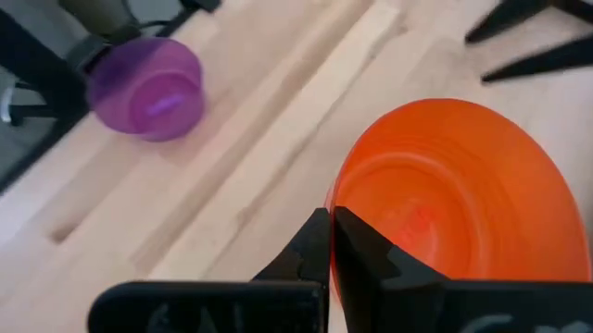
* **true distance point column 376, row 261 to point column 173, row 180:** 29.8 cm
* **point column 512, row 117/point column 376, row 261 closer to camera:** Point column 376, row 261
* **camera-nearest of point column 173, row 180 and point column 366, row 185:** Point column 366, row 185
* **viewer distance to point column 183, row 222:** 30.9 cm
* **distance camera to point column 151, row 107:** 34.9 cm
* **point column 561, row 106 range from camera:** 35.0 cm
